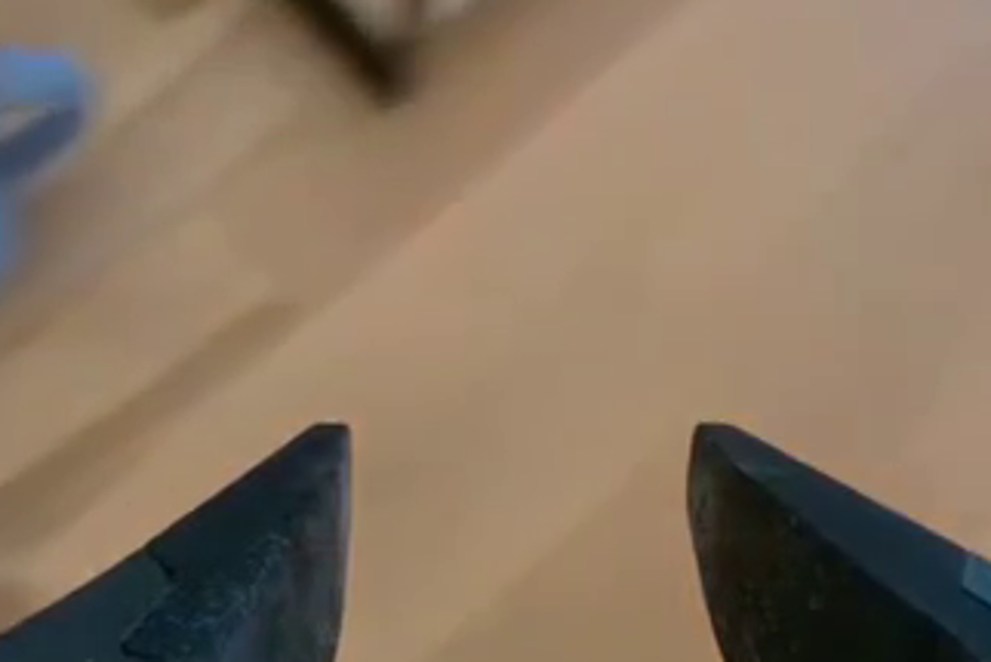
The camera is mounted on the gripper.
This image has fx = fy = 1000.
Say how the jaws should travel, in their own frame, to arrive at the handle. Answer: left: 10.7 cm, up: 2.2 cm, forward: 13.2 cm
